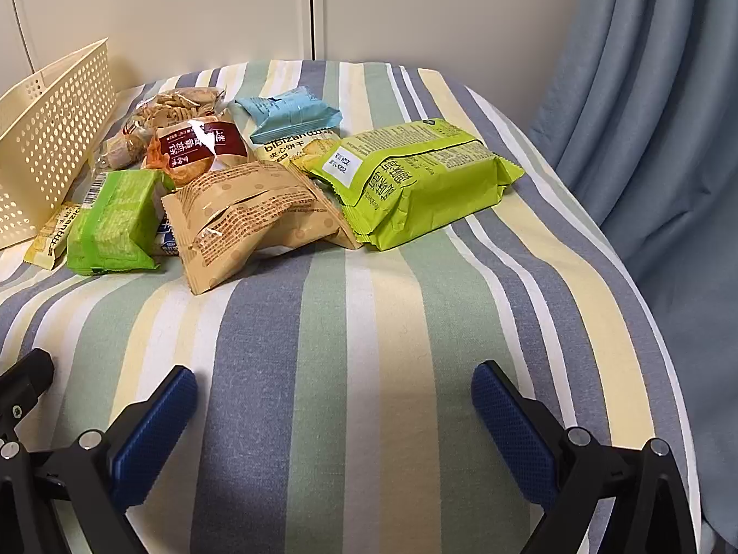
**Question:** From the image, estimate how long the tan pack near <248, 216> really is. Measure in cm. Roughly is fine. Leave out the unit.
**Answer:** 8

